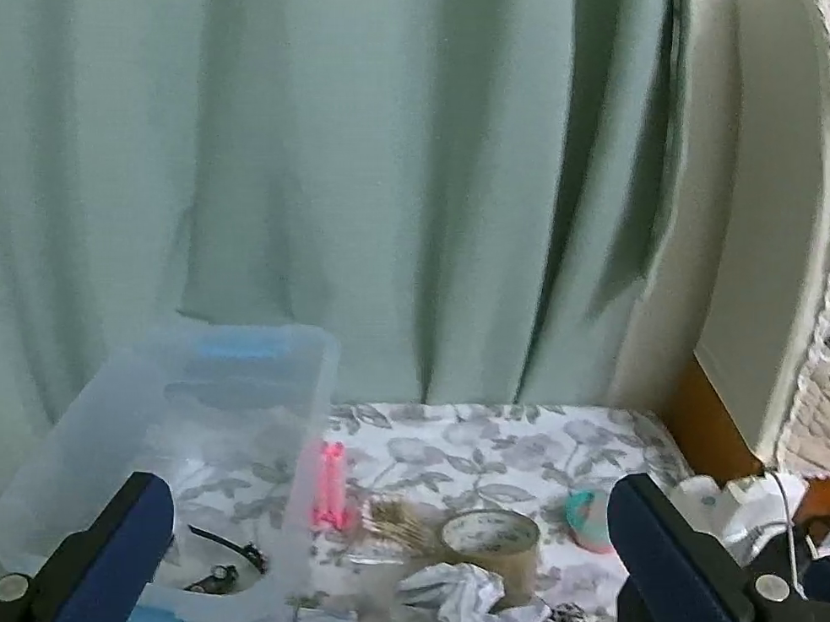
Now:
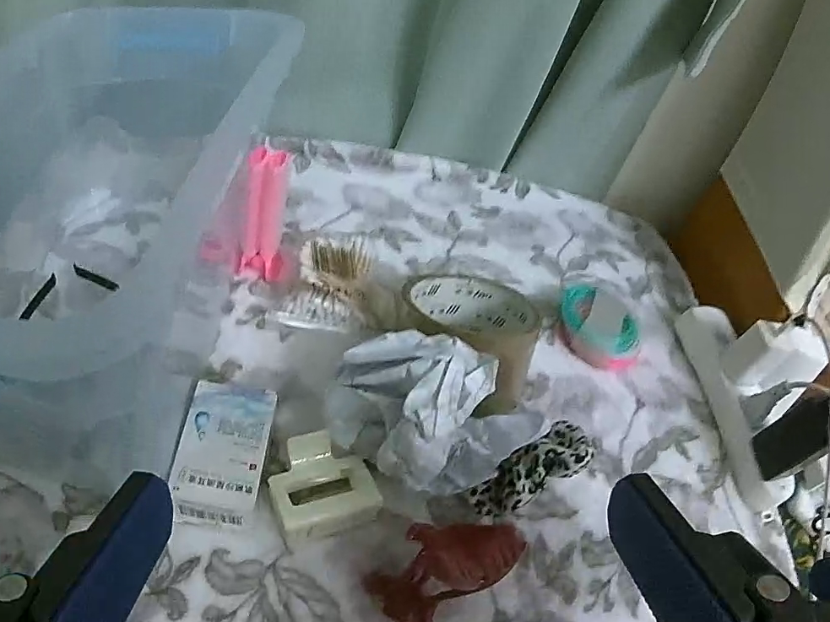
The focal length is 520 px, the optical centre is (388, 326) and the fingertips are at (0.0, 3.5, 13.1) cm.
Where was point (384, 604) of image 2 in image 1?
out of view
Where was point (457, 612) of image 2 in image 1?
out of view
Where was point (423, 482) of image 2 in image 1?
out of view
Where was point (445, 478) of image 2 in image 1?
out of view
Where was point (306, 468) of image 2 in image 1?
out of view
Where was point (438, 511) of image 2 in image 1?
out of view
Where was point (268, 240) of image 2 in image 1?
[337, 502]
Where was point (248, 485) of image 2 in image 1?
out of view
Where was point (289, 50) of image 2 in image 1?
[334, 358]
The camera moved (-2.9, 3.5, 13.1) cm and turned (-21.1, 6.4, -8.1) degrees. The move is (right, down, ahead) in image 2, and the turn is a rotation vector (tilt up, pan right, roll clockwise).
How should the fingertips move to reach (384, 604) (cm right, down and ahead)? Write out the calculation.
Same point in image 1: out of view, so can't triangulate
Depth: about 22.3 cm
Right of the camera: about -0.2 cm
Down from the camera: about 13.3 cm
From the fingertips = (right, down, depth) - fingertips = (-0.2, 13.3, 22.3) - (0.0, 3.5, 13.1) = (-0.2, 9.8, 9.2) cm
Between the fingers? no
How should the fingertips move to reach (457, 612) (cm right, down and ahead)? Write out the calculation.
Same point in image 1: out of view, so can't triangulate
Depth: about 23.8 cm
Right of the camera: about 3.6 cm
Down from the camera: about 14.8 cm
From the fingertips = (right, down, depth) - fingertips = (3.6, 14.8, 23.8) - (0.0, 3.5, 13.1) = (3.6, 11.3, 10.7) cm
Between the fingers? no
